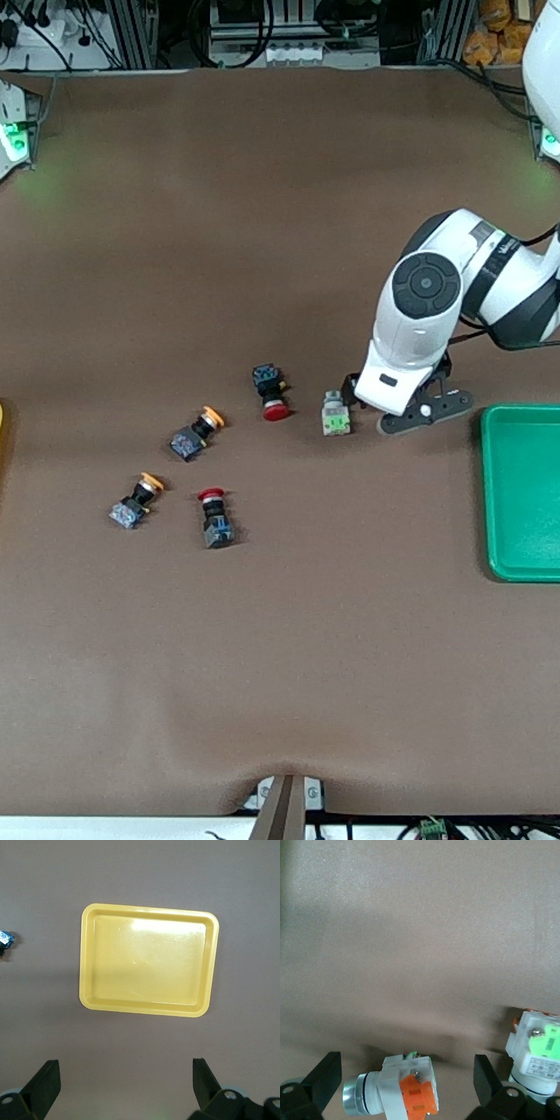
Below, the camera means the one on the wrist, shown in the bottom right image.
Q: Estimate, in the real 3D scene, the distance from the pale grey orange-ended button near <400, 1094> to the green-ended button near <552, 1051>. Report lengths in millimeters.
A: About 96 mm, straight-line.
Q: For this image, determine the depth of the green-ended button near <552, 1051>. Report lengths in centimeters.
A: Approximately 13.1 cm.
